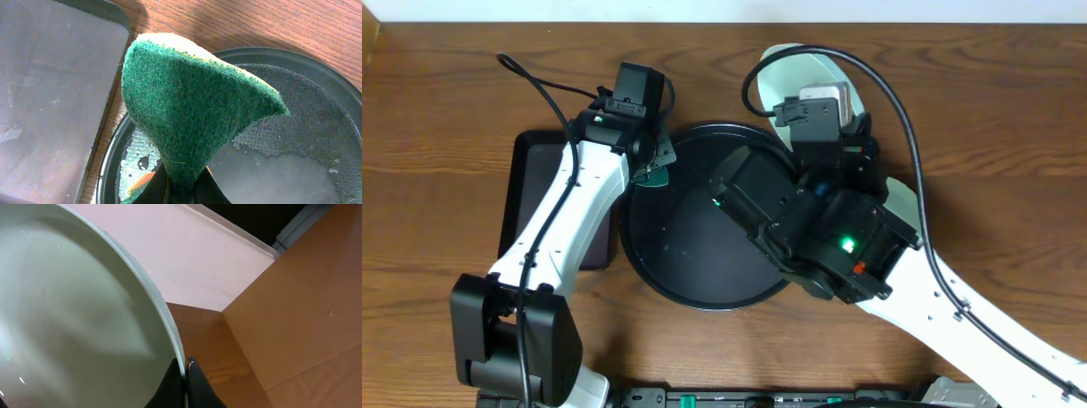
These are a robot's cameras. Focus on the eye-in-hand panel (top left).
What's the distance to the spot at (157, 165) from the camera position?
Answer: 8.8 inches
What's the distance to the green scouring sponge at pixel (192, 102) from the camera position?
Answer: 2.7 inches
What's the distance to the tray floor at pixel (317, 118) from the camera position?
Answer: 9.2 inches
What's the distance to the spot at (230, 179) from the camera position?
Answer: 9.1 inches
